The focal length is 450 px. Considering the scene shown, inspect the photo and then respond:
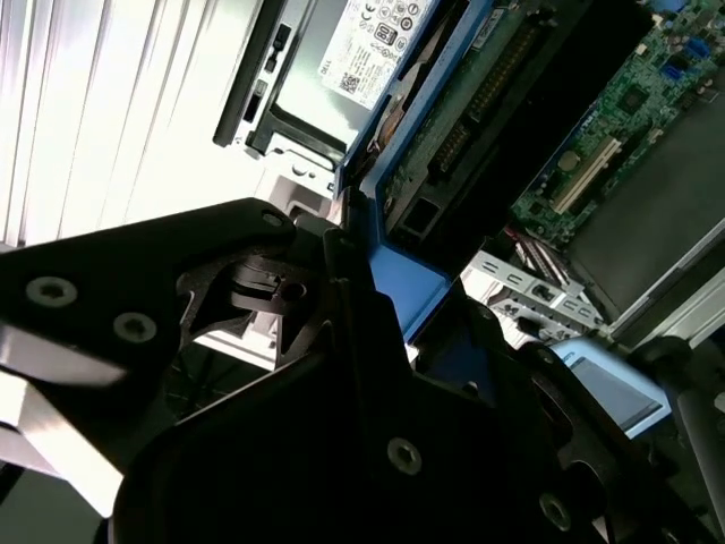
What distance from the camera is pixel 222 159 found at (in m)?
0.463

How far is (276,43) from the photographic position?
0.254 meters

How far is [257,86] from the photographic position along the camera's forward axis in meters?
0.265

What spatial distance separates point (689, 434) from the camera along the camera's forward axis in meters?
0.529

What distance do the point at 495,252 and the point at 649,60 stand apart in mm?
244

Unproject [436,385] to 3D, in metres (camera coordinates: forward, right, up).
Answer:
(0.089, 0.015, -0.023)

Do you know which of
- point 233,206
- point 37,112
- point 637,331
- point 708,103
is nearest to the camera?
point 233,206

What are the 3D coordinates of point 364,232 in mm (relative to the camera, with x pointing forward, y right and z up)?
(137, 1, 11)

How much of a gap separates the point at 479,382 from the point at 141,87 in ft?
1.478

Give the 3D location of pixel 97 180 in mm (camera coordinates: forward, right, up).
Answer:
(476, -282, 95)

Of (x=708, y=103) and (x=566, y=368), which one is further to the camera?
(x=708, y=103)

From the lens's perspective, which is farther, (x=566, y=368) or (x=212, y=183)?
(x=212, y=183)

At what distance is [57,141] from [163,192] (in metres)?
0.112

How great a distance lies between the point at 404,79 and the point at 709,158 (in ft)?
1.036

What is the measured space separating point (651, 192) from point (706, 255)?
104mm

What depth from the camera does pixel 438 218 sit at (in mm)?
130

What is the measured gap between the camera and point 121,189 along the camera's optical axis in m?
0.481

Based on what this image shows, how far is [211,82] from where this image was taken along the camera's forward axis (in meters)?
0.423

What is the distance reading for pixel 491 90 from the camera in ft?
0.385

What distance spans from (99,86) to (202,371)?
3.758ft

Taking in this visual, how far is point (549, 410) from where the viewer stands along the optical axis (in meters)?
0.113

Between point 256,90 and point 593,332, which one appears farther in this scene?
point 593,332

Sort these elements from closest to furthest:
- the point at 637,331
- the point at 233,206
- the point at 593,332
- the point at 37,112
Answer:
the point at 233,206 → the point at 637,331 → the point at 37,112 → the point at 593,332
